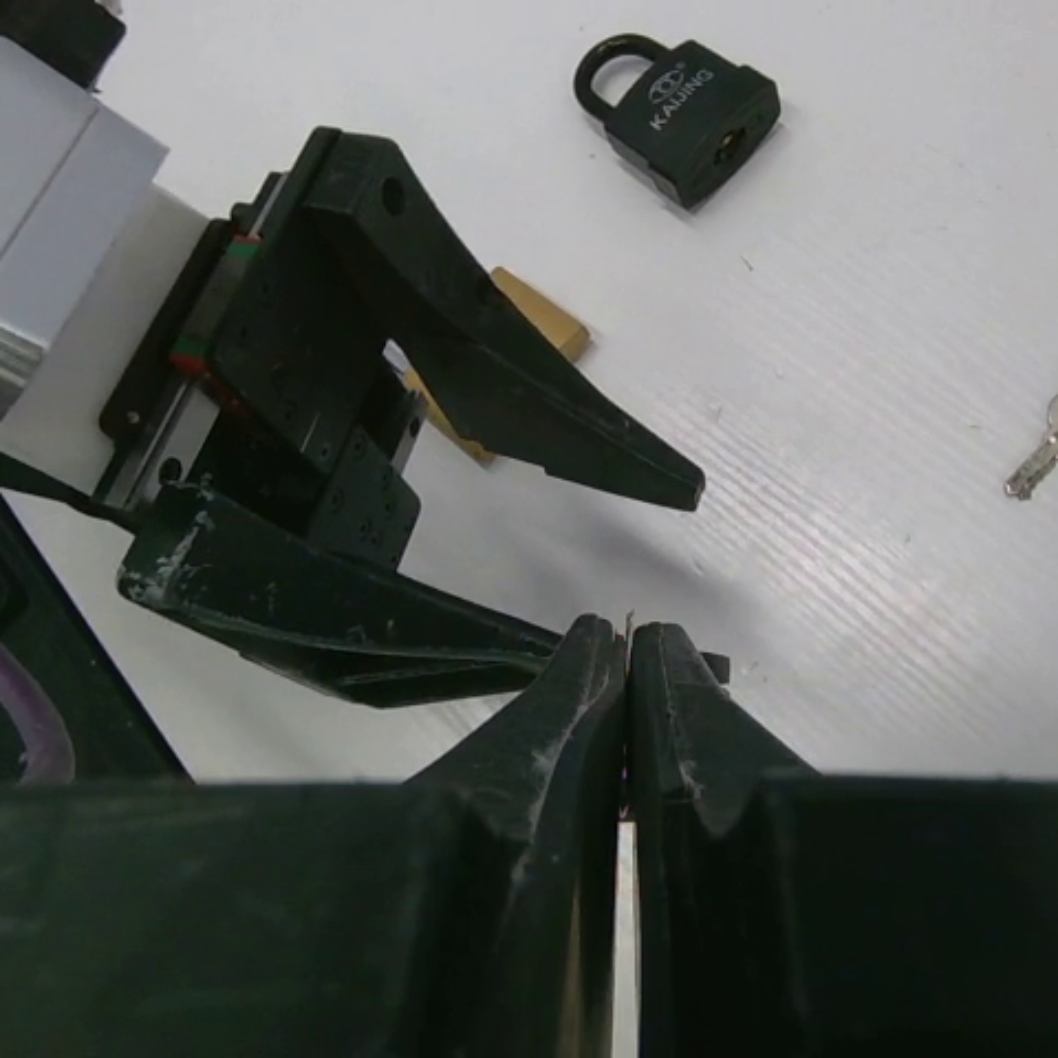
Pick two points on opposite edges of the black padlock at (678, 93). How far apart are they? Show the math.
Physical span ≈ 5.4 cm
Edges: (625, 155), (715, 52)
Span in the image = sqrt((715 - 625)^2 + (155 - 52)^2) = 137 px
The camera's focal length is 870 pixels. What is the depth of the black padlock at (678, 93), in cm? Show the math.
Distance from the camera = focal length * physical span / span in the image = 870 * 5.4 / 137 = 34.3 cm
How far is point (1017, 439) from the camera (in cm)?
29.9
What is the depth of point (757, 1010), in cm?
3.4
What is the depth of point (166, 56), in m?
0.459
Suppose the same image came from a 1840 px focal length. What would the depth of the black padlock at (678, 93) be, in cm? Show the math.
Distance from the camera = focal length * physical span / span in the image = 1840 * 5.4 / 137 = 72.5 cm
